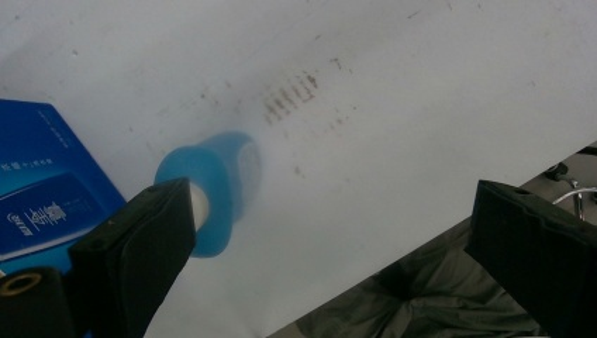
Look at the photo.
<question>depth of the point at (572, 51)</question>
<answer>Close to 34 centimeters.</answer>
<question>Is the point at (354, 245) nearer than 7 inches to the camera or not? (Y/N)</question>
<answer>N</answer>
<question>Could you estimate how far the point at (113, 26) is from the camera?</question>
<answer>About 34 centimeters from the camera.</answer>
